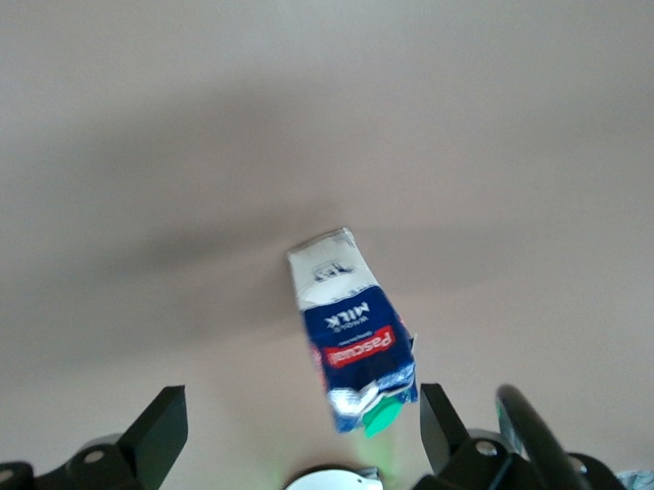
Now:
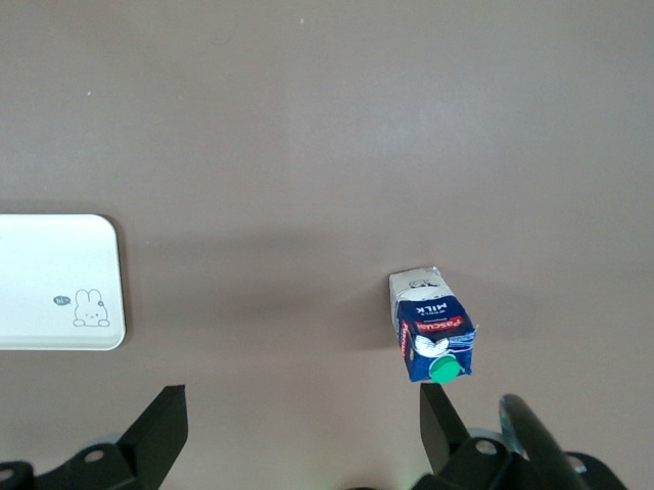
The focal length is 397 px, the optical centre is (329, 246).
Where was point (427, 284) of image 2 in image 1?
[338, 269]
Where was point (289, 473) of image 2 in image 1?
[232, 469]
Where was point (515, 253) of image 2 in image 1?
[450, 191]
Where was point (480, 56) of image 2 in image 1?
out of view
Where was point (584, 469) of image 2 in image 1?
on the gripper
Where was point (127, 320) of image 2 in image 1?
out of view
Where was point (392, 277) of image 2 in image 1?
[292, 259]
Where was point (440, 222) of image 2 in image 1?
[343, 168]
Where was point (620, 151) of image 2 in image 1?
[587, 18]
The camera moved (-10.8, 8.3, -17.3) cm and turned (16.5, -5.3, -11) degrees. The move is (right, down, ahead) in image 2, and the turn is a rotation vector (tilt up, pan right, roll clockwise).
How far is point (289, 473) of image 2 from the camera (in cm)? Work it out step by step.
Same point in image 1: (232, 469)
Lens distortion: small
Corrected for the turn = (232, 469) rotated by (-16.5, 5.3, 11) degrees = (191, 617)
Parallax in y = 617 - 473 = 144 px
Pixels from centre = 617 - 246 = 371 px
Depth = (focal length * move down - pixels from centre * move ahead) / parallax = (397 * 8.3 - 371 * (-17.3)) / 144 = (3295.1 - (-6418.3)) / 144 = 9713.4 / 144 = 67.5 cm
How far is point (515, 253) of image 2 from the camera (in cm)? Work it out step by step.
Same point in image 1: (450, 191)
Lens distortion: small
Corrected for the turn = (450, 191) rotated by (-16.5, 5.3, 11) degrees = (490, 335)
Parallax in y = 335 - 253 = 82 px
Pixels from centre = 335 - 246 = 89 px
Depth = (focal length * move down - pixels from centre * move ahead) / parallax = (397 * 8.3 - 89 * (-17.3)) / 82 = (3295.1 - (-1539.7)) / 82 = 4834.8 / 82 = 59.0 cm
